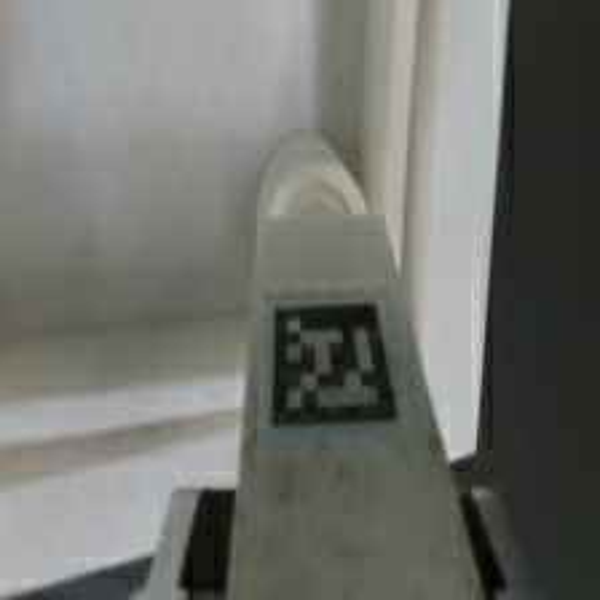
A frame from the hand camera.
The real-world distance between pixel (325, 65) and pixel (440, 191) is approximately 43 mm.
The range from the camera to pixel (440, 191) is 121 mm.
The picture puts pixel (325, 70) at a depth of 135 mm.
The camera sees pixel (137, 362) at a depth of 126 mm.
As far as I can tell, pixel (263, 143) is 136 mm from the camera.
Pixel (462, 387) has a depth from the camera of 136 mm.
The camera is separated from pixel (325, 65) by 134 mm.
